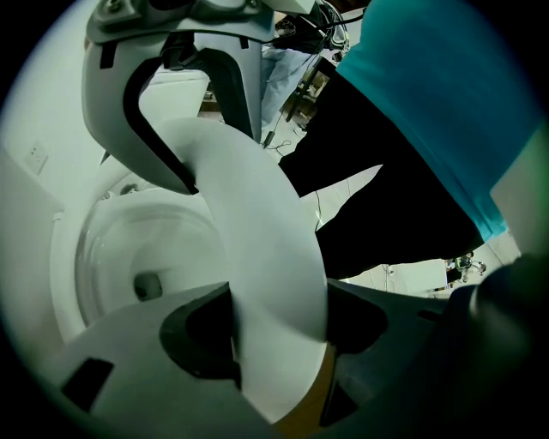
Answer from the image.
Between pixel 179,199 and the seat at 256,224, how far is it in mm? Digits only. -> 271
I want to know how far pixel 241,287 is from pixel 159,182. Give it in mm. Digits only. -> 86
How far into the scene is pixel 390,275, counting from the camera in mm? Digits only. -> 1096
Depth of the seat at 256,224 from the viewer in mm? Digits only. -> 69
What's the distance between pixel 268,277 and pixel 257,249 in mm? Digits only. -> 16
Checking: how far is pixel 179,199 from my camera right now in mm? Digits only. -> 245
How far away from the viewer does pixel 159,182 sit in mm? Digits only. -> 68
How much distance separates the camera from pixel 268,277 in mm? Digits only. -> 63
